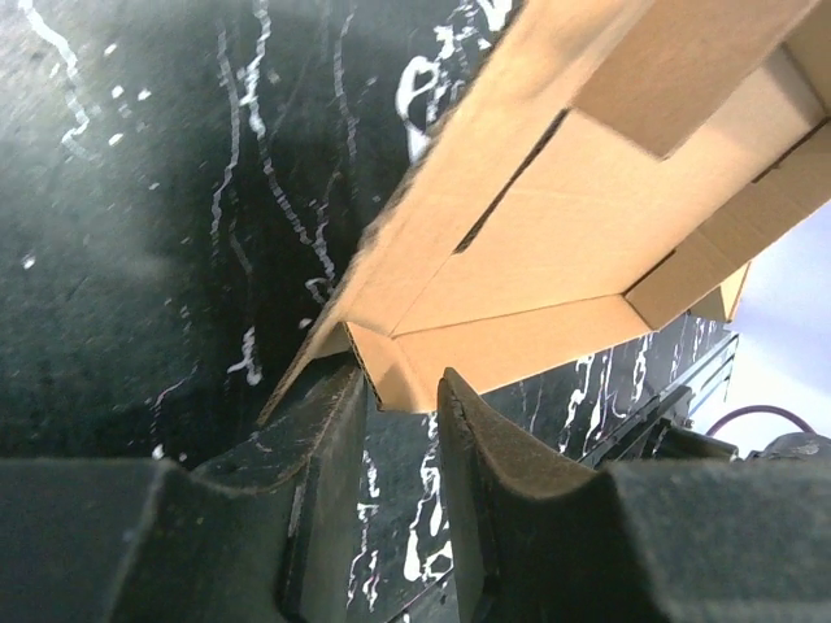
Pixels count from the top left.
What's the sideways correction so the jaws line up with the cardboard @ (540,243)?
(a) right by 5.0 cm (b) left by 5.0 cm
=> a
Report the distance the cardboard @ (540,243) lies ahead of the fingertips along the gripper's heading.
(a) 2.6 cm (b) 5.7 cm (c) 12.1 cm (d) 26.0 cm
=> b
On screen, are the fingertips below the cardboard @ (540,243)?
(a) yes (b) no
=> a
